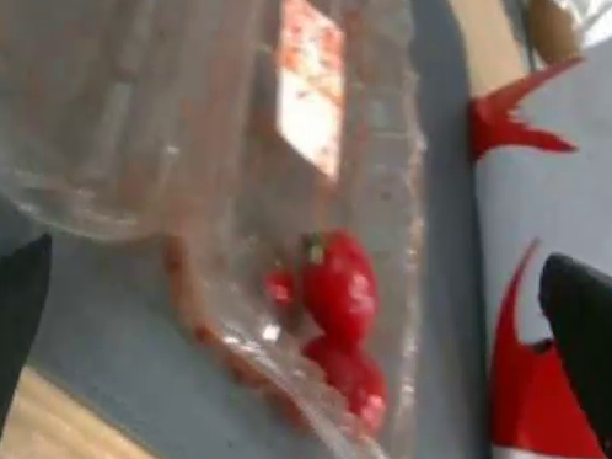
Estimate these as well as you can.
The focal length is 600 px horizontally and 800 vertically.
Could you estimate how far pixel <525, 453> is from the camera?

Pixel <525, 453> sits about 31 centimetres away.

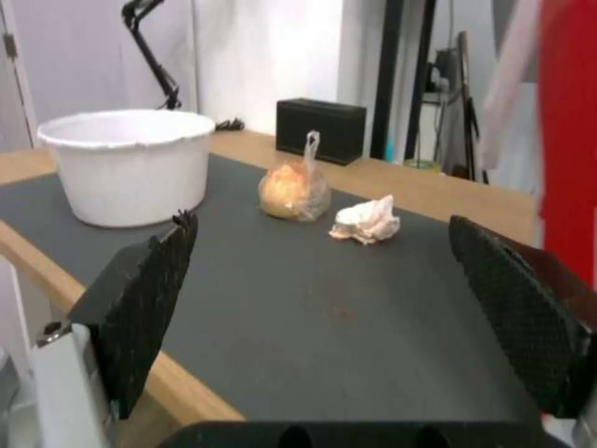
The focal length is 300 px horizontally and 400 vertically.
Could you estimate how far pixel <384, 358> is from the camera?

Pixel <384, 358> sits about 27 centimetres away.

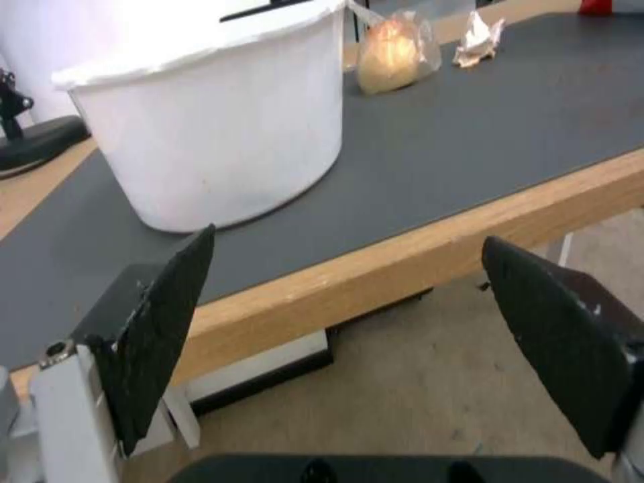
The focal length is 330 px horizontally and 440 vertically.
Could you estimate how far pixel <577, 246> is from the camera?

Pixel <577, 246> sits about 127 centimetres away.

